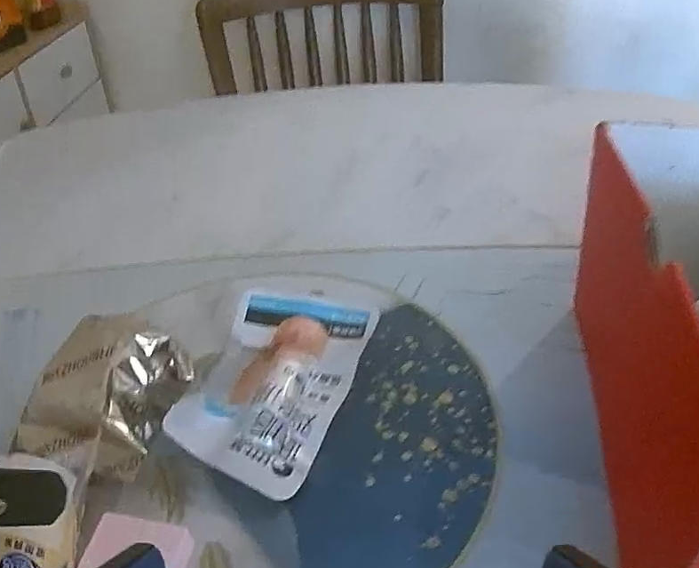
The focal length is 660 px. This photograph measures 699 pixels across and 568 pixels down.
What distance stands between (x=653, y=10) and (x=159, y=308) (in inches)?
45.76

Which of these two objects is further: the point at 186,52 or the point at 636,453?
the point at 186,52

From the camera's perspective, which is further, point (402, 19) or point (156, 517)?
point (402, 19)

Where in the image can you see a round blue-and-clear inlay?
[424, 450]

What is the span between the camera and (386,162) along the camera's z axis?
0.506m

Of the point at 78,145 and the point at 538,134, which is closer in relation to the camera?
the point at 538,134

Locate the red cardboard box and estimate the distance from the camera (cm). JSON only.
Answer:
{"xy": [655, 361], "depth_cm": 20.3}

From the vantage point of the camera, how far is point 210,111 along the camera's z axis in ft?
2.091

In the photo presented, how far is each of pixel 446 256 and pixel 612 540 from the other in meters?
0.206

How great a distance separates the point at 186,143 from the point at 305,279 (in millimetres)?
258

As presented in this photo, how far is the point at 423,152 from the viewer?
51.4cm

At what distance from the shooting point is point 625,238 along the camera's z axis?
0.799 ft

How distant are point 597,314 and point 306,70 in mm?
1087

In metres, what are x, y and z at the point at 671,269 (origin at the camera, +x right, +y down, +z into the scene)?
(0.101, -0.008, 0.193)

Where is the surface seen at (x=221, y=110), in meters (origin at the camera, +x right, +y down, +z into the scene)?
(-0.125, -0.174, 0.635)

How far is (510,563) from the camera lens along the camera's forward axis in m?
0.231

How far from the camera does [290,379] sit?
303 mm

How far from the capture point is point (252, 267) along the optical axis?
408mm

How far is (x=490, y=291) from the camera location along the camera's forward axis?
0.367 metres
